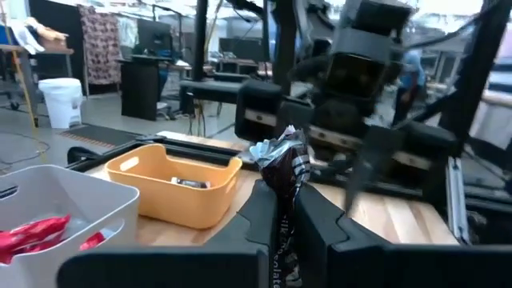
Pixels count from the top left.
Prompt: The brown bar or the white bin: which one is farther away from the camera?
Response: the white bin

